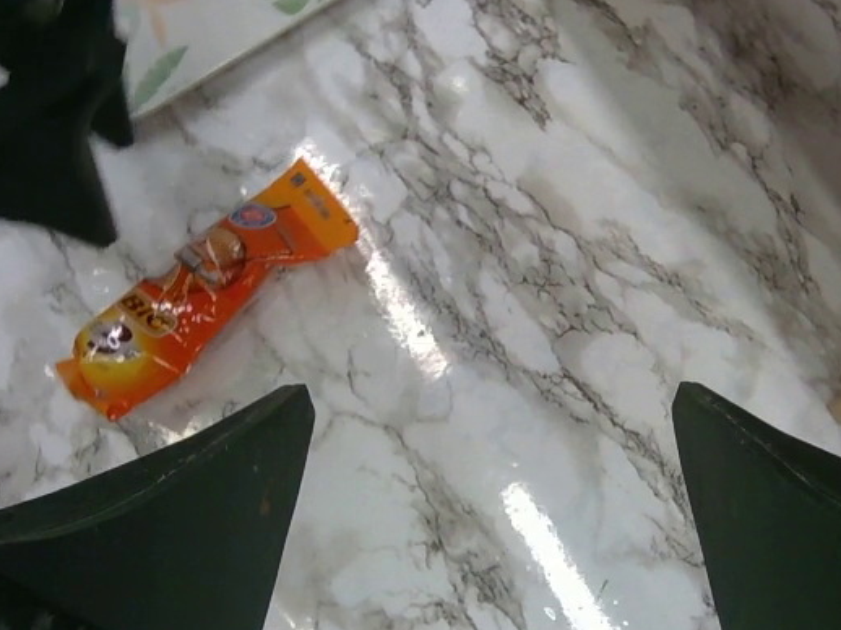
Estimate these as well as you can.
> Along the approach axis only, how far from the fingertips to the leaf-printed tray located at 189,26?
32.6 centimeters
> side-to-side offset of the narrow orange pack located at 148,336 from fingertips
left: 18.4 centimeters
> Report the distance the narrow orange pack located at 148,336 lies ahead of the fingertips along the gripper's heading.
12.4 centimeters
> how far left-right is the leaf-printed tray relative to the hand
left: 20.3 centimeters
